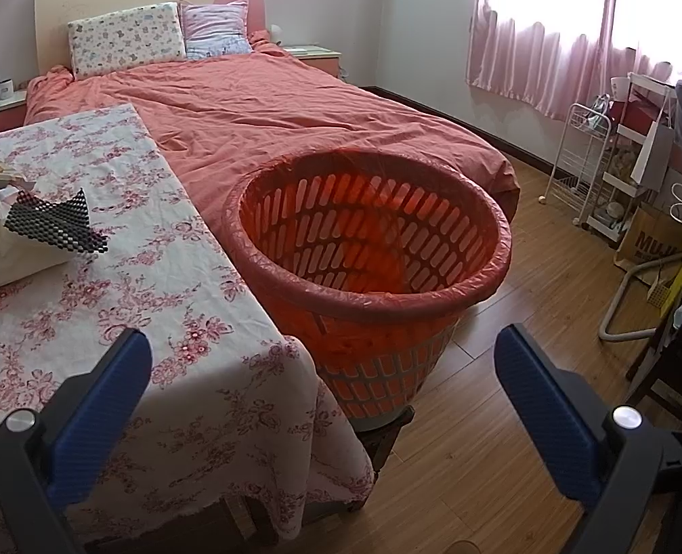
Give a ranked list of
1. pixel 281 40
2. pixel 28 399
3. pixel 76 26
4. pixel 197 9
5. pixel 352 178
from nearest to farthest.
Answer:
1. pixel 28 399
2. pixel 352 178
3. pixel 76 26
4. pixel 197 9
5. pixel 281 40

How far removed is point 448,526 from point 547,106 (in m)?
2.246

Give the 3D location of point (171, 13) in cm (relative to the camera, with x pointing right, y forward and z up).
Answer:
(-99.2, 191.3, 150.4)

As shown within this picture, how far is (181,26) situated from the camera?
6.586 ft

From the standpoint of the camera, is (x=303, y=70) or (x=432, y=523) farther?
(x=303, y=70)

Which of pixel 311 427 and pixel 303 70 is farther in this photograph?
pixel 303 70

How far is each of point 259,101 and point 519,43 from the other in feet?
5.710

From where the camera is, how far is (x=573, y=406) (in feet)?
0.249

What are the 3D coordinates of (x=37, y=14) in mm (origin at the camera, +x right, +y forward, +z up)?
(-1730, 1526, 1415)

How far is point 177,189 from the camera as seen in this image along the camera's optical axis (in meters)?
0.378

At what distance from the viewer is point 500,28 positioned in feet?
7.114

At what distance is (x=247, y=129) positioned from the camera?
121.1cm

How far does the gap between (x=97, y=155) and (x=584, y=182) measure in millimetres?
2423

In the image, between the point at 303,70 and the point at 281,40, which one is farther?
the point at 281,40

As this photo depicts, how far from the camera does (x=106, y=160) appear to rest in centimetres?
41.9

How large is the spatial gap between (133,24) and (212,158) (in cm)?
157.9

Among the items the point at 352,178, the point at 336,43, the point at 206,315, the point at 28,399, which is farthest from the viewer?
the point at 336,43

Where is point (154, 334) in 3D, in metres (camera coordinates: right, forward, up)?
(-0.114, 0.239, -0.038)

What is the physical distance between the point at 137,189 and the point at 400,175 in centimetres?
31.2

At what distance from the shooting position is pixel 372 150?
0.501 metres

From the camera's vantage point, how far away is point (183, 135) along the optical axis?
114.9 cm

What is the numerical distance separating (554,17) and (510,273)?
1.621 m

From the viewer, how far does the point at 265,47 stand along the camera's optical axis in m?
2.244
